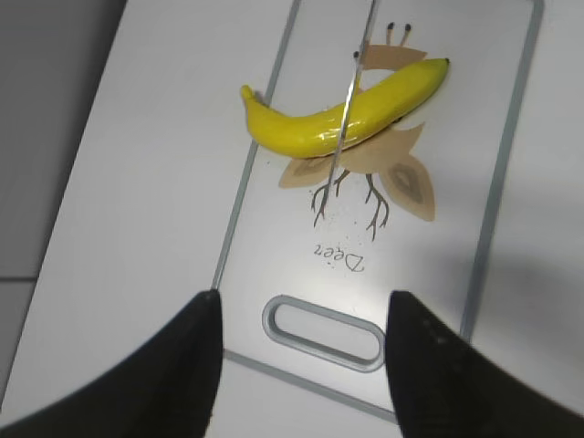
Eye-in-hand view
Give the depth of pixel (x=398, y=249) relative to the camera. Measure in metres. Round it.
~0.37 m
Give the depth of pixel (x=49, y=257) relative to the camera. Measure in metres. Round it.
~0.49 m
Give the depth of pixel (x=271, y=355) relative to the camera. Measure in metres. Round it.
~0.39 m
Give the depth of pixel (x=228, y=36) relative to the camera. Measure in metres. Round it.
~0.47 m
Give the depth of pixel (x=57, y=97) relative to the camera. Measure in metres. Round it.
~0.47 m
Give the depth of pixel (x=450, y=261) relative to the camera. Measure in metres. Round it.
~0.36 m
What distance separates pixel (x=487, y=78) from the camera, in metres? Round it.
~0.38 m
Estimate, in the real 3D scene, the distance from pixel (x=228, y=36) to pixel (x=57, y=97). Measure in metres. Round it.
~0.19 m
